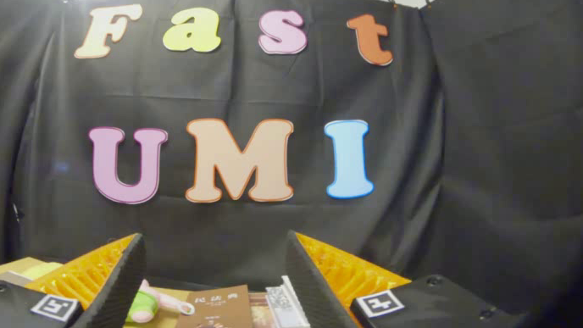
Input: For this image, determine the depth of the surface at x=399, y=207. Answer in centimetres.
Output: 101.9
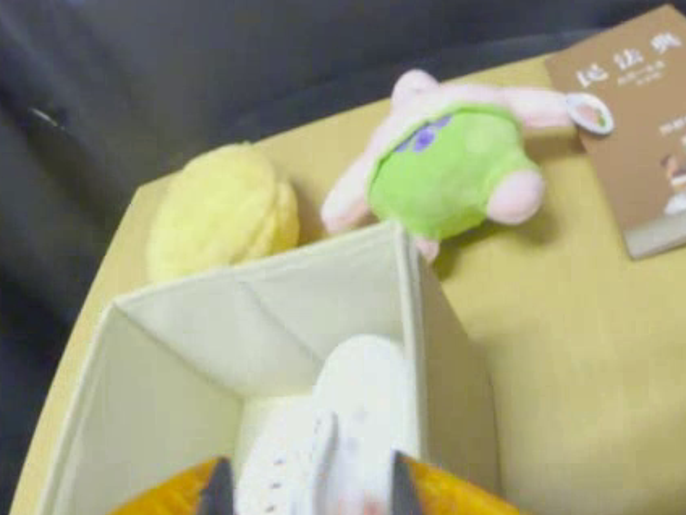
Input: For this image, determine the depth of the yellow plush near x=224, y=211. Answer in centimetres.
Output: 48.1
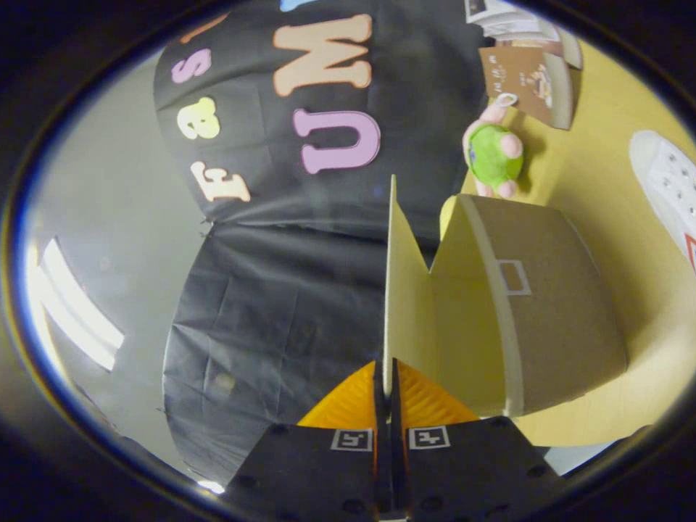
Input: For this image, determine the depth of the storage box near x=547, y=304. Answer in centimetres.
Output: 14.0
